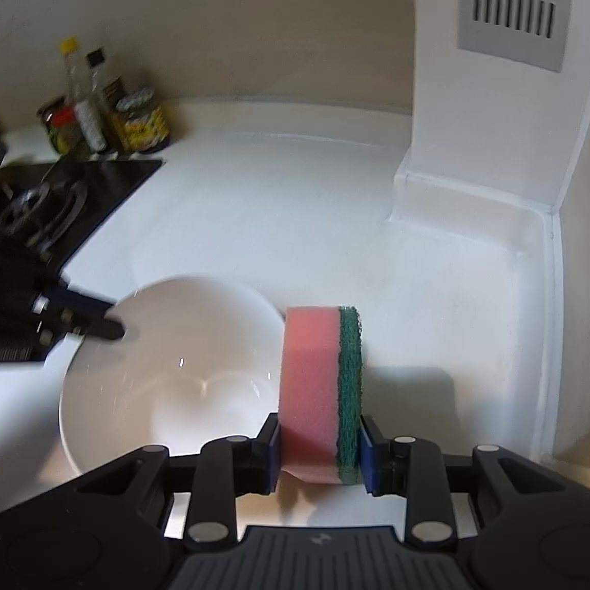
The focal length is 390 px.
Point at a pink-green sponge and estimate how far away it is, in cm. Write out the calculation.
Position in the image: (320, 378)
Opposite edges: (280, 394), (360, 395)
Size in the image = √((360 − 280)² + (395 − 394)²) = 80 px
True size ≈ 2.9 cm
Depth = focal length × true size / size in the image = 390 × 2.9 / 80 = 14.1 cm
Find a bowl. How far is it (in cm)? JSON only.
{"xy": [192, 373], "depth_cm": 28.1}
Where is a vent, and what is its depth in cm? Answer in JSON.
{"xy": [523, 30], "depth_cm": 18.2}
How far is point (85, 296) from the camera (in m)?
0.224
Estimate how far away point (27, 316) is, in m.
0.171
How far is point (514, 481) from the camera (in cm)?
7.3
